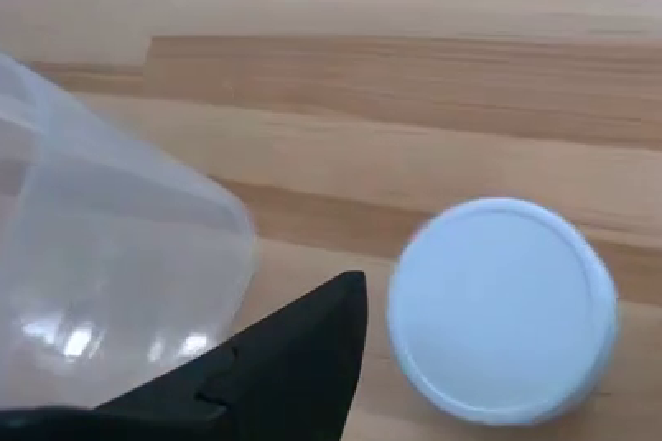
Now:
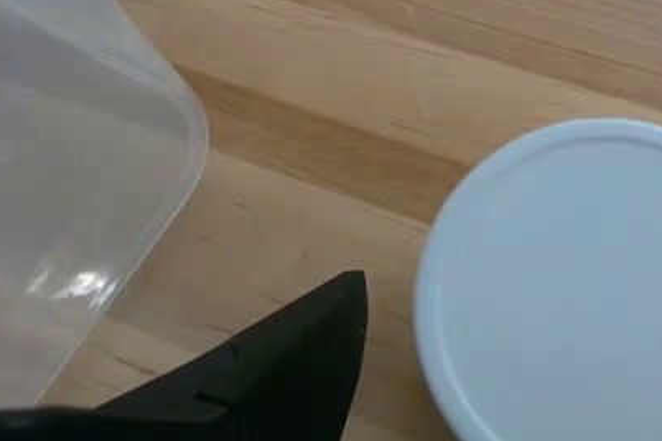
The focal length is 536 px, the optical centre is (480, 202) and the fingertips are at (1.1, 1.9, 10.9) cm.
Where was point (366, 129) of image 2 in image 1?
[368, 202]
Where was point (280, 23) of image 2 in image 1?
[291, 132]
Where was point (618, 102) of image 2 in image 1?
[549, 143]
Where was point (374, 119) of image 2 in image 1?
[372, 193]
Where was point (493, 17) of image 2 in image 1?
[446, 94]
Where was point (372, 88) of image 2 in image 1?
[367, 169]
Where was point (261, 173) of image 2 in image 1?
[298, 249]
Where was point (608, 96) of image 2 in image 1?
[541, 140]
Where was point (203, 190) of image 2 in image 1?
[262, 269]
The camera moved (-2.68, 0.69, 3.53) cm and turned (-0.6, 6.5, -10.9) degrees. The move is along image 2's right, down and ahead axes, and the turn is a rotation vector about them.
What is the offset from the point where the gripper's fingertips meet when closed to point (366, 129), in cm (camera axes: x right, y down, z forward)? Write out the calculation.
Match in image 1: (368, 202)
Lens distortion: small
Without the rotation = (368, 202) rotated by (0.6, -6.5, 10.9) degrees = (306, 169)
Shift in x = 306 - 366 = -60 px
Pixels from centre = 306 - 480 = -174 px
Depth = (focal length · move right - pixels from centre · move ahead) / shift = (536 · (-2.68) - (-174) · 3.53) / (-60) = (-1436.48 - (-614.22)) / (-60) = -822.26 / (-60) = 13.7 cm
Right of the camera = (x - centre x) · depth / focal length = (366 - 480) · 13.7 / 536 = -2.9 cm
Down from the camera = (y - centre y) · depth / focal length = (129 - 202) · 13.7 / 536 = -1.9 cm
From the fingertips = (right, down, depth) - fingertips = (-2.9, -1.9, 13.7) - (1.1, 1.9, 10.9) = (-4.0, -3.8, 2.8) cm
Between the fingers? no
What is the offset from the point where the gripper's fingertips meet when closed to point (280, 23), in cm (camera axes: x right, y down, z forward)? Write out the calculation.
Match in image 1: (291, 132)
Lens distortion: small
Without the rotation = (291, 132) rotated by (0.6, -6.5, 10.9) degrees = (238, 81)
Shift in y = 81 - 23 = 58 px
Pixels from centre = 81 - 202 = -121 px
Depth = (focal length · move down - pixels from centre · move ahead) / shift = (536 · 0.69 - (-121) · 3.53) / 58 = (369.84 - (-427.13)) / 58 = 796.97 / 58 = 13.7 cm
Right of the camera = (x - centre x) · depth / focal length = (280 - 480) · 13.7 / 536 = -5.1 cm
Down from the camera = (y - centre y) · depth / focal length = (23 - 202) · 13.7 / 536 = -4.6 cm
From the fingertips = (right, down, depth) - fingertips = (-5.1, -4.6, 13.7) - (1.1, 1.9, 10.9) = (-6.2, -6.5, 2.8) cm
Between the fingers? no
